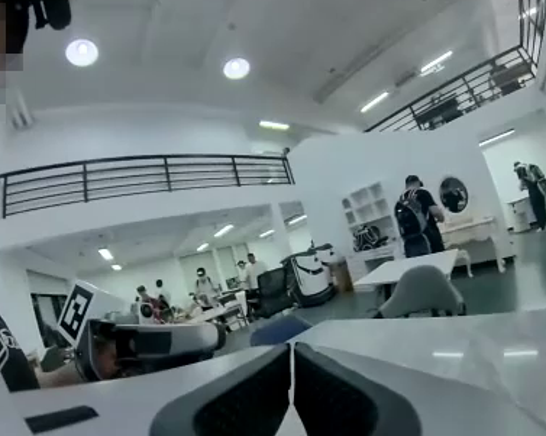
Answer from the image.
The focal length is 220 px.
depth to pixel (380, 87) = 6.81 m
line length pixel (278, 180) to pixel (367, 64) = 4.55 m
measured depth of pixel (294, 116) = 6.67 m
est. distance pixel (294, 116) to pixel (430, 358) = 7.21 m
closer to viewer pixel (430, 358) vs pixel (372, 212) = Pixel (430, 358)
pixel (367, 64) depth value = 5.62 m
